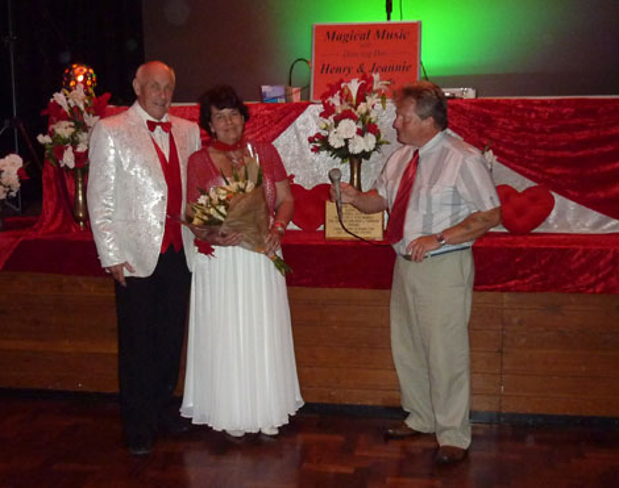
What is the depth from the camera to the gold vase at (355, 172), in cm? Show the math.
Edges: (355, 157), (355, 188)
Physical span across the view ≈ 15.2 cm
Span in pixels = 188 − 157 = 31 px
Focal length ≈ 670 px
Distance from the camera = focal length × physical span / span in pixels = 670 × 15.2 / 31 = 328.5 cm
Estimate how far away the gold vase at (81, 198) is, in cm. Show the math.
Edges: (80, 167), (80, 227)
Physical span across the view ≈ 31.4 cm
Span in pixels = 227 − 167 = 60 px
Distance from the camera = focal length × physical span / span in pixels = 670 × 31.4 / 60 = 350.6 cm
